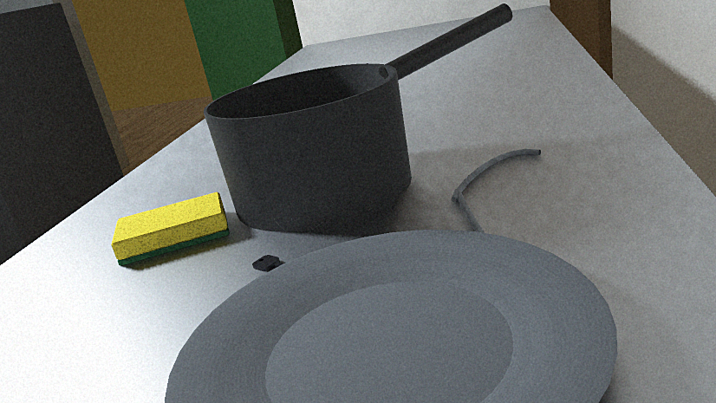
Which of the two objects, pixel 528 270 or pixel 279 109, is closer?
pixel 528 270

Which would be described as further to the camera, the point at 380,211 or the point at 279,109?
the point at 279,109

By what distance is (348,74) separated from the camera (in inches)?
27.65

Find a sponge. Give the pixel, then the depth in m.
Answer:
[169, 229], 0.586 m

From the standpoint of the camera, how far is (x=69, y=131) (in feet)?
8.53

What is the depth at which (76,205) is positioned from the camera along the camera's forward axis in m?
2.59

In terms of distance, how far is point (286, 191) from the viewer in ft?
1.85

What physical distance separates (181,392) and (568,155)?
0.45 m

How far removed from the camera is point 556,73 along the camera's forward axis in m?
0.95

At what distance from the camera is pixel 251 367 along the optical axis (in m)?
0.39

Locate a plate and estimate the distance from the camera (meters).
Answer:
(402, 338), 0.386 meters

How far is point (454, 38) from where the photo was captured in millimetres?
673

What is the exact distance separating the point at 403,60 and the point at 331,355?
376mm

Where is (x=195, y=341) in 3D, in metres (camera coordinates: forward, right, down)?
(0.405, -0.108, 0.093)

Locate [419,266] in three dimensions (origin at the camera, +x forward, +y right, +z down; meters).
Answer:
(0.458, 0.047, 0.049)

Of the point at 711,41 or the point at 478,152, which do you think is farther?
the point at 711,41

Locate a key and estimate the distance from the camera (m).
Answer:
(266, 263), 0.524 m

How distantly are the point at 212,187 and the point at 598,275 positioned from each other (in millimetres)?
485

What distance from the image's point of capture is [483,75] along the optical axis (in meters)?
1.03

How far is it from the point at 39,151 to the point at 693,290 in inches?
99.37
